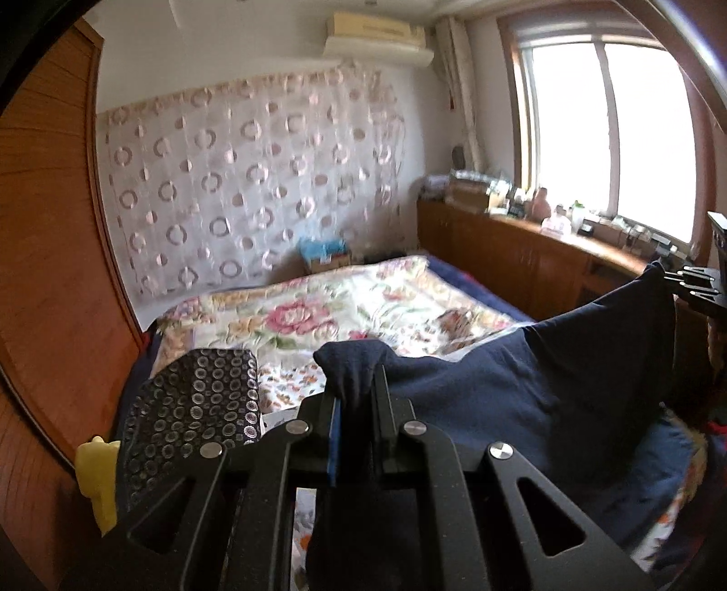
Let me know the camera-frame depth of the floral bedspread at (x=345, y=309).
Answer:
45.3 in.
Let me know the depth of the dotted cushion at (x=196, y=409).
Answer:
10.4 in.
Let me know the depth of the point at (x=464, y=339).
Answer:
34.5 in.
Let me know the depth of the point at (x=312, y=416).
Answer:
3.5 in.
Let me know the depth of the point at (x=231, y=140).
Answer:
58.7 in.
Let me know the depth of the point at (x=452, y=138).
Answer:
80.1 in.
